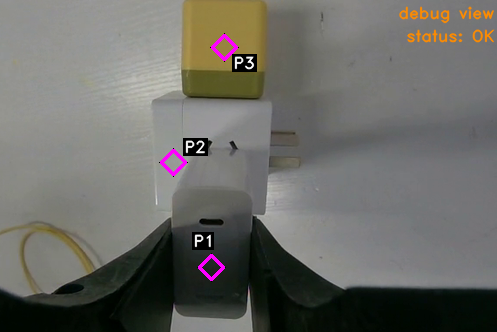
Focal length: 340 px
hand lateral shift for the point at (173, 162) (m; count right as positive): -0.02
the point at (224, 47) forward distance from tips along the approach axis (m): 0.07
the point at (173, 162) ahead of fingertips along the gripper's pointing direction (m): 0.04
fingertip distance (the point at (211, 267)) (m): 0.03
